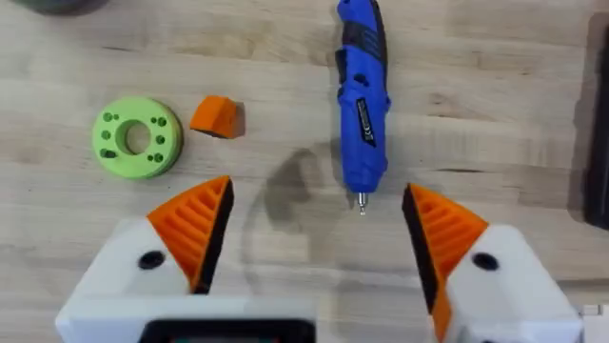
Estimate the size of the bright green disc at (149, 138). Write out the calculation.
Real size ≈ 9.1 cm
Edges: (92, 138), (181, 138)
Size in pixels = 181 - 92 = 89 px
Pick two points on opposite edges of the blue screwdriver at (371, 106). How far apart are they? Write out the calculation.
Real size ≈ 5.2 cm
Edges: (341, 108), (390, 105)
Size in pixels = sqrt((390 - 341)^2 + (108 - 105)^2) = 49 px
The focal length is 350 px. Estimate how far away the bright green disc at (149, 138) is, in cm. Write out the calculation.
Depth = focal length * real size / size in pixels = 350 * 9.1 / 89 = 35.8 cm
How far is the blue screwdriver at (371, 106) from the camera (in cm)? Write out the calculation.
Depth = focal length * real size / size in pixels = 350 * 5.2 / 49 = 37.1 cm
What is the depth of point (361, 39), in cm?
35.4
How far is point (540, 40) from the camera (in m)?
0.391
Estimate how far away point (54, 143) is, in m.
0.388
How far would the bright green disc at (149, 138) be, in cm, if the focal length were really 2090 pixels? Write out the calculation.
Depth = focal length * real size / size in pixels = 2090 * 9.1 / 89 = 213.7 cm
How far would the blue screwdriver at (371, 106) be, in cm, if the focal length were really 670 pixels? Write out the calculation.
Depth = focal length * real size / size in pixels = 670 * 5.2 / 49 = 71.1 cm
